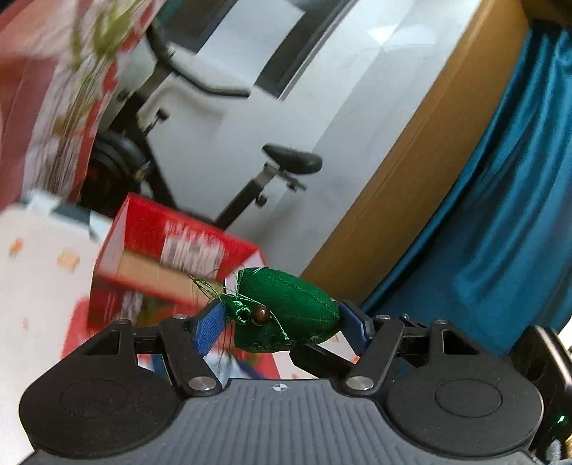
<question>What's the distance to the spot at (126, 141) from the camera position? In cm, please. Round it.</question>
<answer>79 cm.</answer>
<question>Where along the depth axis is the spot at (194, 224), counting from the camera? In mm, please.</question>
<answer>490 mm.</answer>
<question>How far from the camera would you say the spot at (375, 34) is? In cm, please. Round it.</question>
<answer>104 cm.</answer>
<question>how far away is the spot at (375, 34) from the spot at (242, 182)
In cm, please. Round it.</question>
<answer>109 cm.</answer>
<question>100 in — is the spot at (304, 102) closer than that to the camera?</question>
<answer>Yes.</answer>
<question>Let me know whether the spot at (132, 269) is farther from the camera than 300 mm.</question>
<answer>Yes.</answer>
